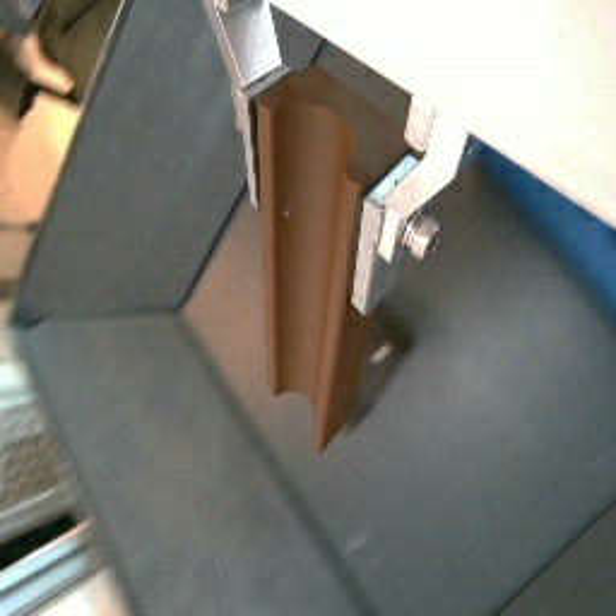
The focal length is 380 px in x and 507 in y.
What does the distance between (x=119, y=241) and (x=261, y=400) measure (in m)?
0.270

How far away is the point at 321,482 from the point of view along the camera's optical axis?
1.608 ft

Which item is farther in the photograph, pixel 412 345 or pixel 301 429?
pixel 301 429

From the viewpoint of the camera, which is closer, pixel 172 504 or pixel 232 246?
pixel 172 504

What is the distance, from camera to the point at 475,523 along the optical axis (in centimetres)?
40.8

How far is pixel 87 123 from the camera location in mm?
485

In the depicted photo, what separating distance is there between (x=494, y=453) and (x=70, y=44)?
1.179m

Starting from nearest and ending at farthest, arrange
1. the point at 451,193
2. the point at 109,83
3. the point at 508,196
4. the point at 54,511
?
the point at 508,196 < the point at 451,193 < the point at 109,83 < the point at 54,511

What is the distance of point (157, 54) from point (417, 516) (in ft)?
1.731

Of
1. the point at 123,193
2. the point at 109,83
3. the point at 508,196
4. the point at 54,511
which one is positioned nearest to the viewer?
the point at 508,196

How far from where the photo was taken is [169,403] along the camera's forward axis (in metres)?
0.535

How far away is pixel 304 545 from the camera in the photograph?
0.478m

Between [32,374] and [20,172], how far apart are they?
213.3cm

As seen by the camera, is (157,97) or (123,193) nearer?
(157,97)

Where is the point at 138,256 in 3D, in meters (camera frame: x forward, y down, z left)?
(0.556, -0.058, 0.242)

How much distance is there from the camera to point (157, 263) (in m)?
0.564

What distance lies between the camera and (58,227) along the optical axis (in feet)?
1.724

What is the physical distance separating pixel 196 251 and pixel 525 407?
453 millimetres

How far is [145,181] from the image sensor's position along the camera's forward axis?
20.45 inches

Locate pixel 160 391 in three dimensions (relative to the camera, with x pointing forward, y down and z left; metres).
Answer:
(0.541, 0.090, 0.204)

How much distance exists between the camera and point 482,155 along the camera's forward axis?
37.2 cm

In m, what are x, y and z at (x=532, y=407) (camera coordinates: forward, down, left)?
(0.385, 0.078, -0.240)

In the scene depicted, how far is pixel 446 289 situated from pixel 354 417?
153mm
